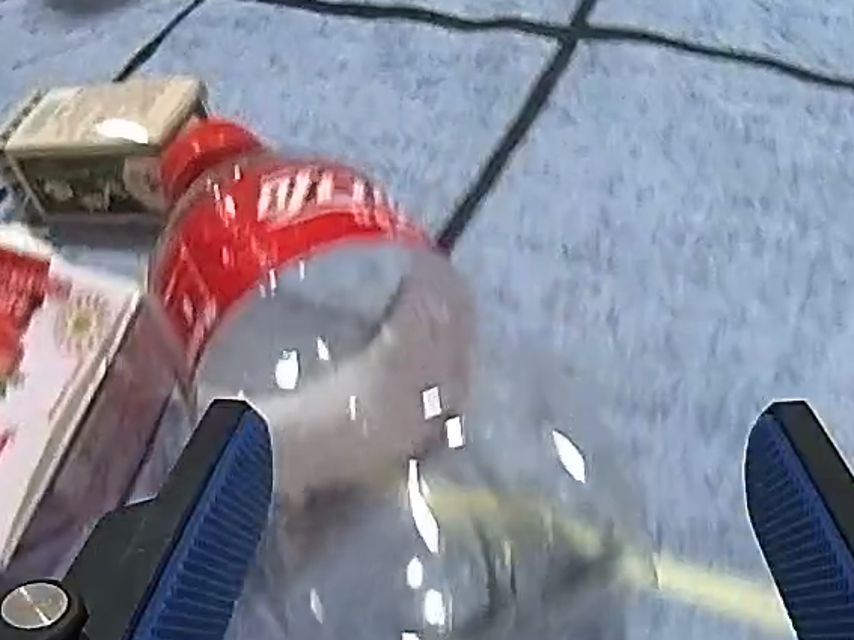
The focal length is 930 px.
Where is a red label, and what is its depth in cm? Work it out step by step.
Location: (265, 214)
Opposite edges: (155, 297), (370, 183)
Apparent size = √((370 − 155)² + (297 − 183)²) = 243 px
True size ≈ 4.7 cm
Depth = focal length × true size / apparent size = 930 × 4.7 / 243 = 18.0 cm
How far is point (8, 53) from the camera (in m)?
0.37
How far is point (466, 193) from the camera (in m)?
0.25
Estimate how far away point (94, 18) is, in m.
0.37
